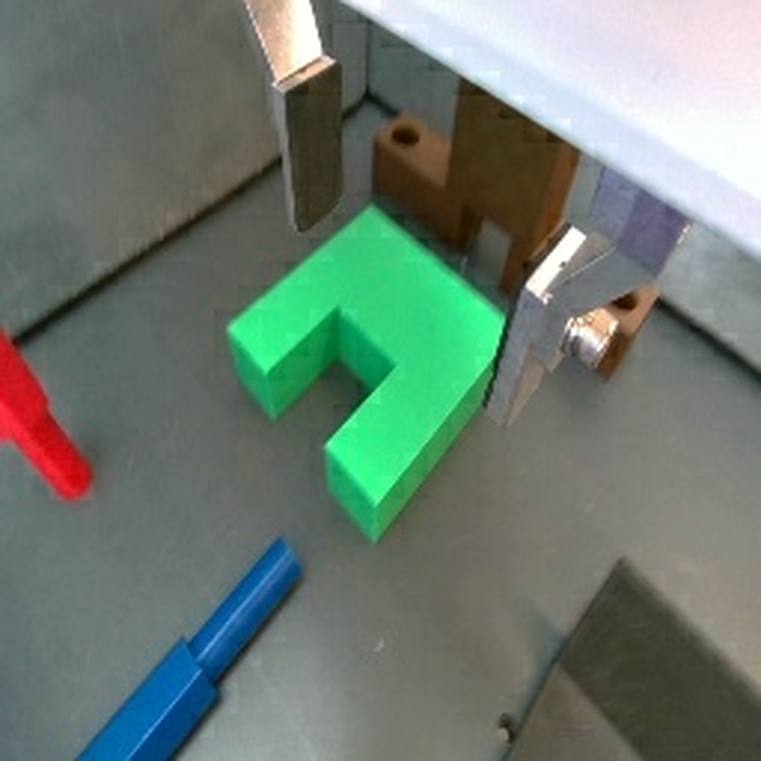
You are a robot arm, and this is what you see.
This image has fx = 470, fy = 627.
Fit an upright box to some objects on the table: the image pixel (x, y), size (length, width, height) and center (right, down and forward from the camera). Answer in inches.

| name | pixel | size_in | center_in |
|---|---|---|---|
| green U-shaped block | [376, 301] | [4.0, 4.0, 1.2] | [-0.1, -0.3, 9.3] |

